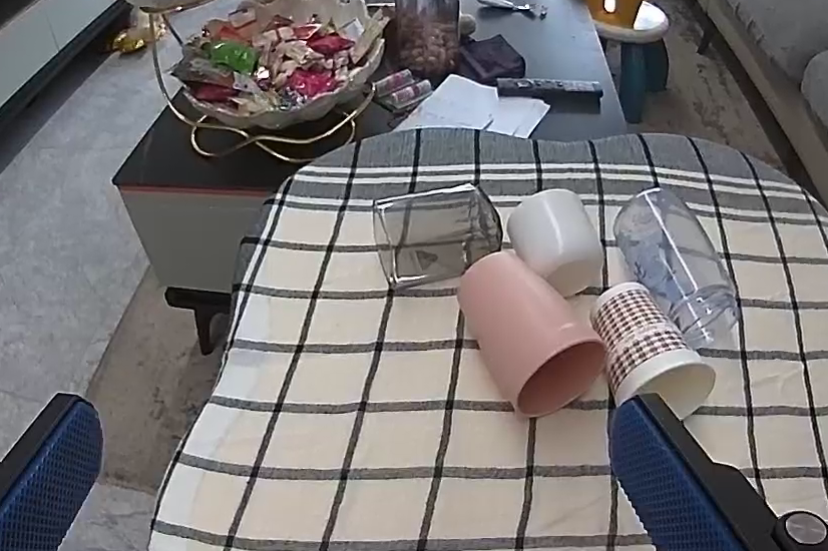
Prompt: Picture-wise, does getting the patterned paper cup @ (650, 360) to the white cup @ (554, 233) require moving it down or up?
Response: Up

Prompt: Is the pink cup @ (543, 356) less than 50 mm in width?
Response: No

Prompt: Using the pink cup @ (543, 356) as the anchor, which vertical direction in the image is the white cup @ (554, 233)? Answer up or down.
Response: Up

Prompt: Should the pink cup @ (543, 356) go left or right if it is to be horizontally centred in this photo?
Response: Left

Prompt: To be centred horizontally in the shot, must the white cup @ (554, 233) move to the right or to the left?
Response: Left

